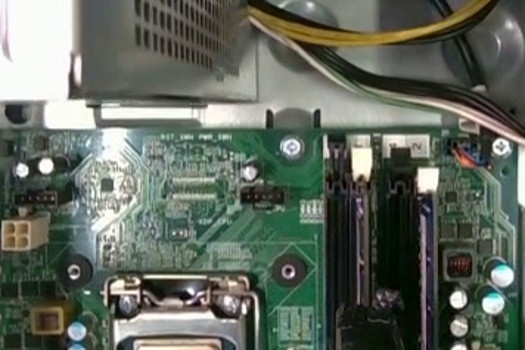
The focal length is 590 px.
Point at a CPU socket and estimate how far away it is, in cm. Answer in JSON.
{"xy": [182, 328], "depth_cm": 19.9}
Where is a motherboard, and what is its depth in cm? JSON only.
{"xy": [58, 278], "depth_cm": 20.5}
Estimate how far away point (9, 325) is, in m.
0.205
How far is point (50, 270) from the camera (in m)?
0.205
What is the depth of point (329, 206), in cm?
20.2
